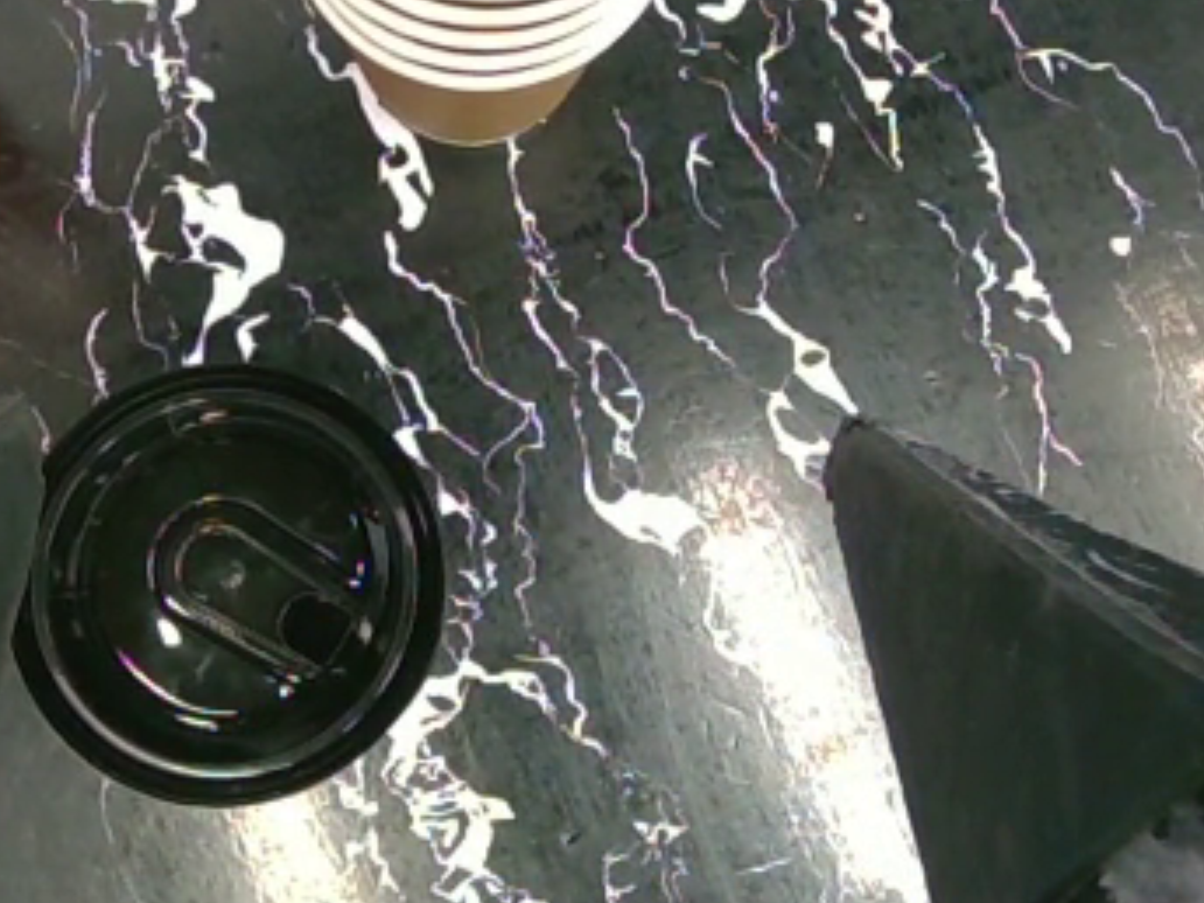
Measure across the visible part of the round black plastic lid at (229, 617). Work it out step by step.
Actual size ≈ 8.7 cm
Endpoints: (195, 800), (276, 377)
Size in pixels = √((276 − 195)² + (800 − 377)²) = 431 px
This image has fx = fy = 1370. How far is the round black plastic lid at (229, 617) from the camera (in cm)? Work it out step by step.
Depth = focal length × actual size / size in pixels = 1370 × 8.7 / 431 = 27.7 cm
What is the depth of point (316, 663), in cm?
28.9
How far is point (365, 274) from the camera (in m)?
0.387
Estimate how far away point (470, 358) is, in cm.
38.2
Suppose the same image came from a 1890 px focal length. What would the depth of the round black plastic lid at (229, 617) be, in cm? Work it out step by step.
Depth = focal length × actual size / size in pixels = 1890 × 8.7 / 431 = 38.2 cm
